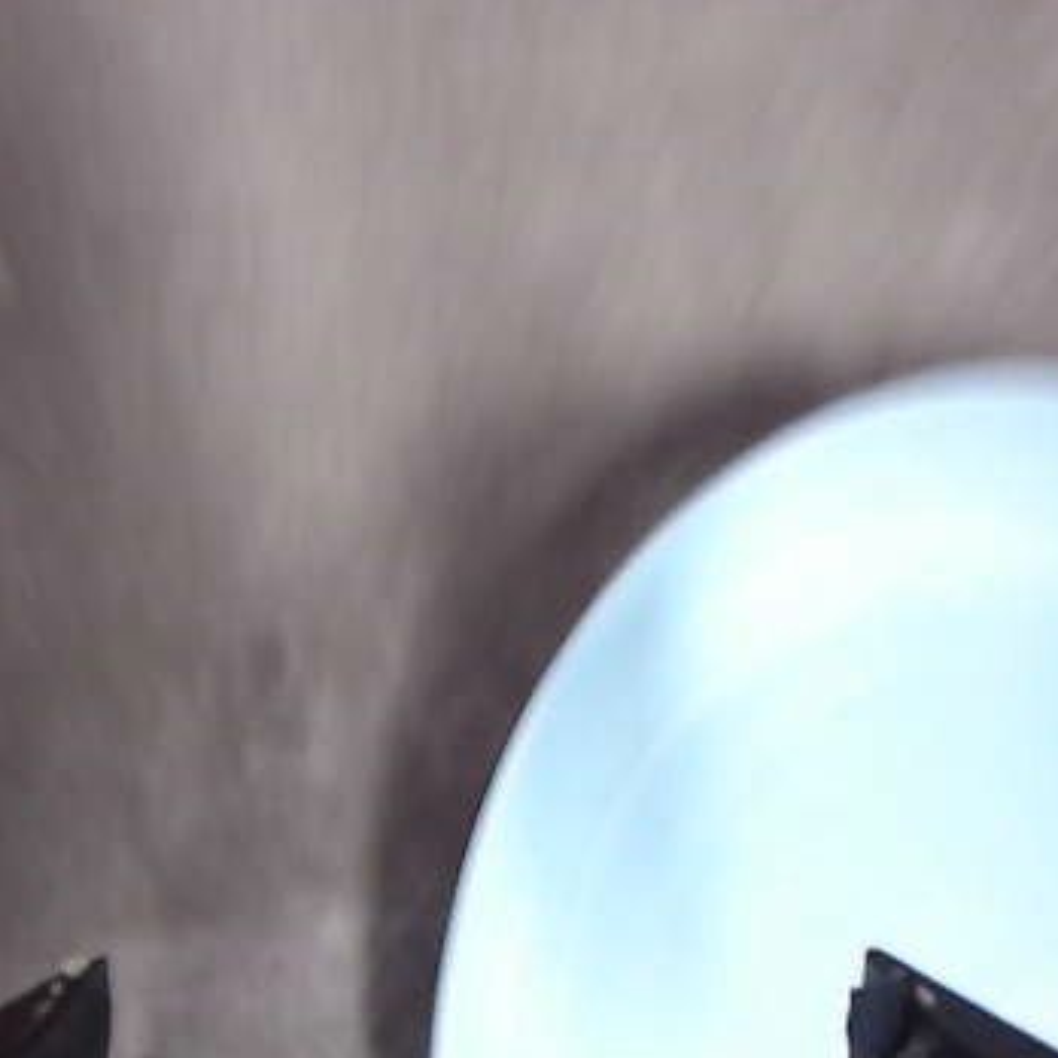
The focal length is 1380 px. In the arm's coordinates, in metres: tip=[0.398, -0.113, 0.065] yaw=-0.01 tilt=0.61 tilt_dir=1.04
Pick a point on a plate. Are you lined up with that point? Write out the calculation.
Plate: at (947, 907)
Spot straight below the gripper: (344, 989)
Offset right in the picture ~ 0.096 m
Offset up in the picture ~ 0.011 m
Picture right, in the arm's axes = (cos(yaw), sin(yaw)) = (cos(-0.01), sin(-0.01)) = (1.000, -0.010)
Picture up, in the arm's axes = (-sin(yaw), cos(yaw)) = (0.010, 1.000)
Move = offset right * picture right + offset up * picture up = 0.096 * (1.000, -0.010) + 0.011 * (0.010, 1.000) = (0.096, 0.010) m
Target = tip + move = (0.398, -0.113) + (0.096, 0.010) = (0.494, -0.103) m
Length of the move = sqrt(0.096**2 + 0.010**2) = 0.097 m
Lined up (within 0.02 m)? 0.097 >= 0.02, so no
